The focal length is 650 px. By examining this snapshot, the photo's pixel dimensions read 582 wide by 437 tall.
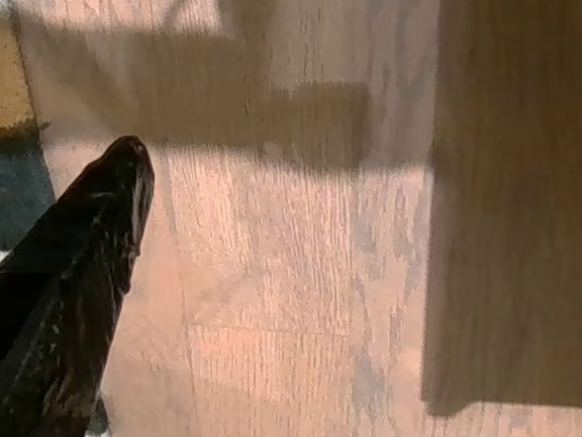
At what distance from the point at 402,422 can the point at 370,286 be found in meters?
0.130

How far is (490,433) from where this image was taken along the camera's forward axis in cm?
51.4

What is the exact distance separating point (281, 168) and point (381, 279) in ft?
0.357

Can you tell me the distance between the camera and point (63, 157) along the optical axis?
46.4 cm

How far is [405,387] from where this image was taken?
507 mm

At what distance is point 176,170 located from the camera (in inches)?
17.90

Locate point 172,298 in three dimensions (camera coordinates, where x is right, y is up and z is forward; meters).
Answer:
(-0.089, -0.061, 0.503)

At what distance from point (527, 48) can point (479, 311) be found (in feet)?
0.623

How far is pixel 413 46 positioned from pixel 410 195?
100 millimetres

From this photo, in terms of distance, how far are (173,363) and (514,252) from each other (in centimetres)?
28.0

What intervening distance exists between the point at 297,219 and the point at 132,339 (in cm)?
17.4

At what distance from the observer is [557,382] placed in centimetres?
48.3

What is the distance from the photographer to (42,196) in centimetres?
47.8

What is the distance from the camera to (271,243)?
46.9cm

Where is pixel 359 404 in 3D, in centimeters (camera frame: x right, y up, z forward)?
(5.5, -14.8, 52.1)

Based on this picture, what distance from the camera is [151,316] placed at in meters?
0.513

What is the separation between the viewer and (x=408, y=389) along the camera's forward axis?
508 millimetres

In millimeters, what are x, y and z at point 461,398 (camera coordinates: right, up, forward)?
(133, -140, 503)
